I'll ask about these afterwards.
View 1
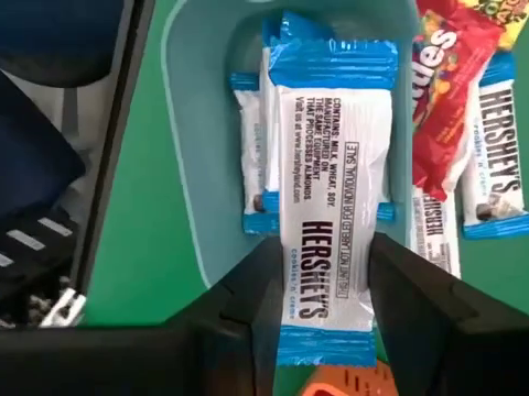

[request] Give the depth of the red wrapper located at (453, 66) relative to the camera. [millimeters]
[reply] 165 mm
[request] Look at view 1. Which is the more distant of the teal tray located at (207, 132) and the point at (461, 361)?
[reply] The teal tray located at (207, 132)
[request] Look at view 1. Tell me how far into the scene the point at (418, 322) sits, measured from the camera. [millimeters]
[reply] 70 mm
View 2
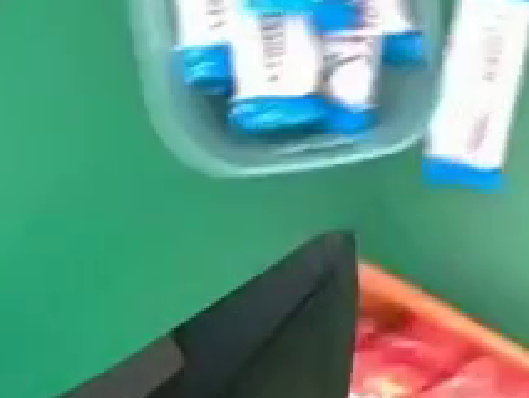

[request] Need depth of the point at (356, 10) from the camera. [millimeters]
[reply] 316 mm
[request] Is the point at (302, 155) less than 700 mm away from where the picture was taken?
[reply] Yes
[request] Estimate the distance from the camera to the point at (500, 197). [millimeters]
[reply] 344 mm
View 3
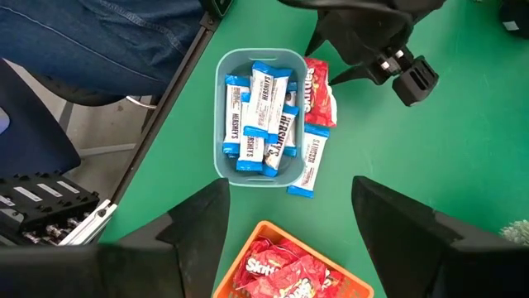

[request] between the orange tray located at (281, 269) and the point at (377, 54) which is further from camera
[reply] The orange tray located at (281, 269)
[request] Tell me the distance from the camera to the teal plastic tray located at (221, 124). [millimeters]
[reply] 322 mm
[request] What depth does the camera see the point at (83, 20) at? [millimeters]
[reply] 421 mm
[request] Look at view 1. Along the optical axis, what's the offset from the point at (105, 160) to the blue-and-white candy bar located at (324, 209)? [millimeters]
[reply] -162 mm
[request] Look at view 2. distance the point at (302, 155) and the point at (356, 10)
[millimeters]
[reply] 62 mm
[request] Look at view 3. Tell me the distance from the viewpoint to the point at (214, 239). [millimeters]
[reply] 85 mm
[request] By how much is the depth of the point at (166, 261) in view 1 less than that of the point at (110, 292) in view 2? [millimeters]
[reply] 108 mm
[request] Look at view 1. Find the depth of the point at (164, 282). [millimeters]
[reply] 276 mm
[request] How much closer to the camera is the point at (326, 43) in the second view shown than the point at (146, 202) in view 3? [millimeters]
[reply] 48 mm
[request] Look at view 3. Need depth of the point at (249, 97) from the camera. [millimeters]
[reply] 327 mm
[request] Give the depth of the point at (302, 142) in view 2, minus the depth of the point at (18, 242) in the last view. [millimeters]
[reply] -50 mm
